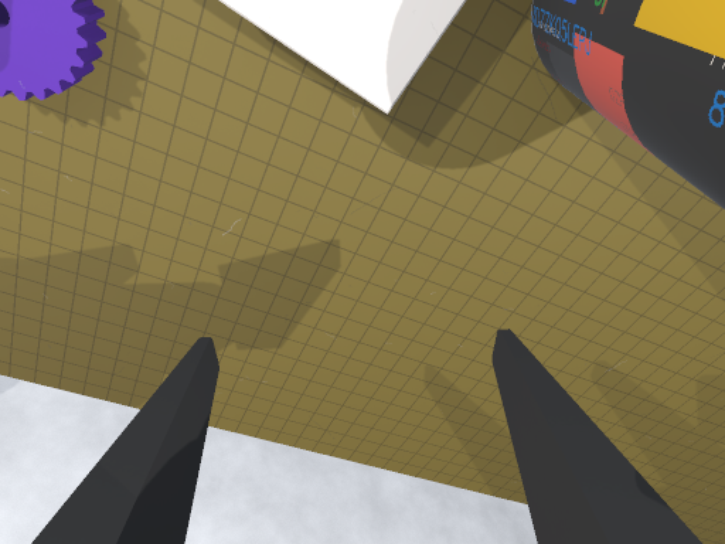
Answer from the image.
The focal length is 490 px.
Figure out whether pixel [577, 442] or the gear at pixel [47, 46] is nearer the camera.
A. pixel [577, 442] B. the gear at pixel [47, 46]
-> A.
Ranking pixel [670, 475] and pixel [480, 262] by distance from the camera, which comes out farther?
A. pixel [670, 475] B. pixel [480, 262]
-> A.
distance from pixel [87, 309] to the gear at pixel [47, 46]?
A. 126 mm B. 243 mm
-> A.
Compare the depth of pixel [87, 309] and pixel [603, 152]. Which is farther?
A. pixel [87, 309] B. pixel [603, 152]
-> A.
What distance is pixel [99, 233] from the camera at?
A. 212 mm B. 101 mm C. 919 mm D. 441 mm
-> A.
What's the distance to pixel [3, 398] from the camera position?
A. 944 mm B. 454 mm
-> B.
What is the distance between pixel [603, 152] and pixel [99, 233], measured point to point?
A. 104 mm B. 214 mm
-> B.
